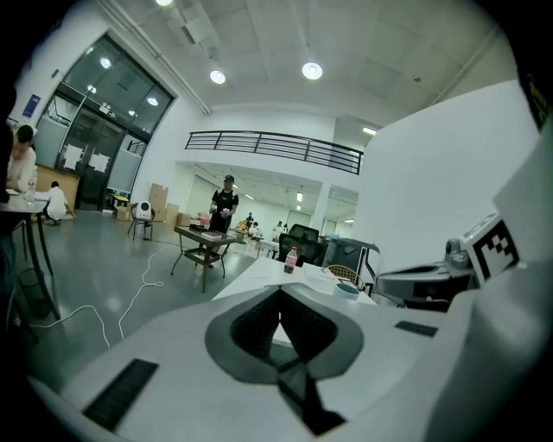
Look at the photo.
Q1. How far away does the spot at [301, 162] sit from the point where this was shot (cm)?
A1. Roughly 323.8 centimeters from the viewpoint.

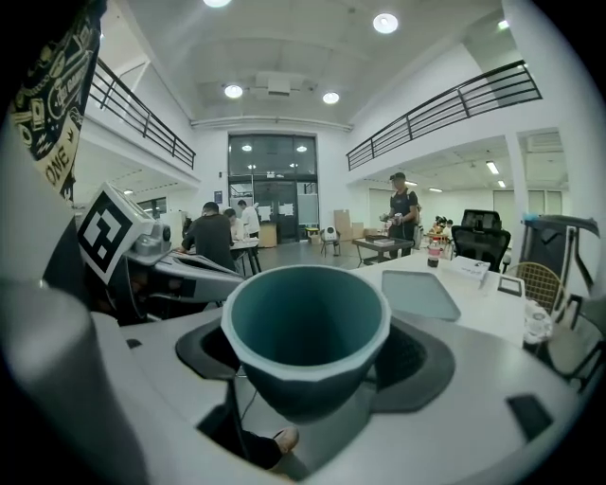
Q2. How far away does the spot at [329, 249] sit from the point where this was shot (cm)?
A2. Roughly 443.4 centimeters from the viewpoint.

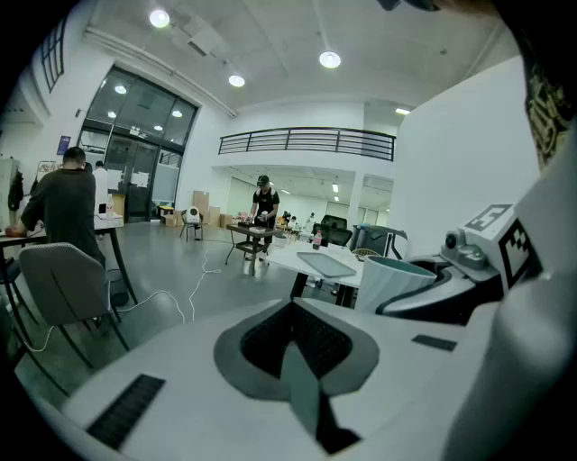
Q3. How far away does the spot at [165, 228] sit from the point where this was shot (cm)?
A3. Roughly 319.9 centimeters from the viewpoint.

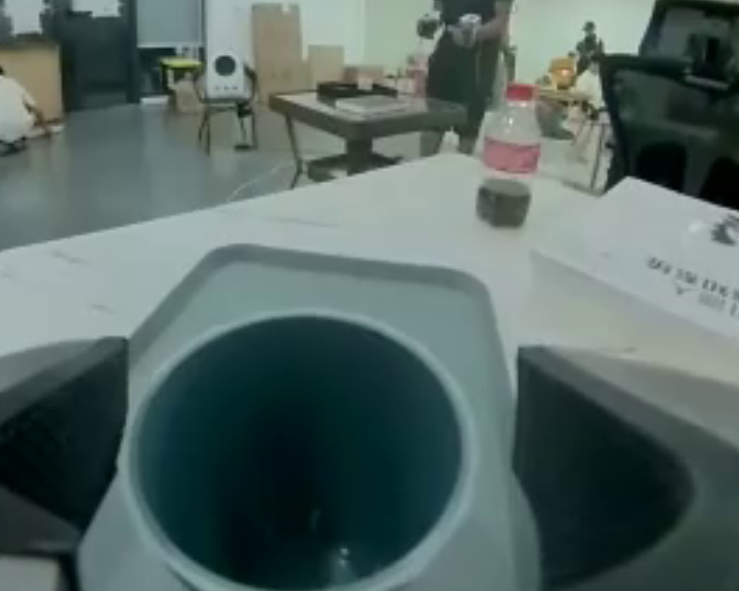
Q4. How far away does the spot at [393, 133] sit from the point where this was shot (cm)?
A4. Roughly 140.9 centimeters from the viewpoint.

